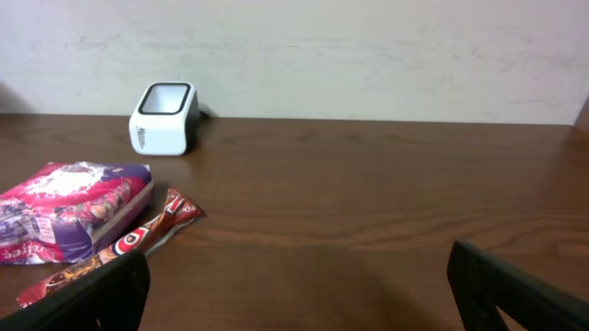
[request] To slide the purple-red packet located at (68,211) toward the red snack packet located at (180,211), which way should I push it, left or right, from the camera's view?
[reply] right
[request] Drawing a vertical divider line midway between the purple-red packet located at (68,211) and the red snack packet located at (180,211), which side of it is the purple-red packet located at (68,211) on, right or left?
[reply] left
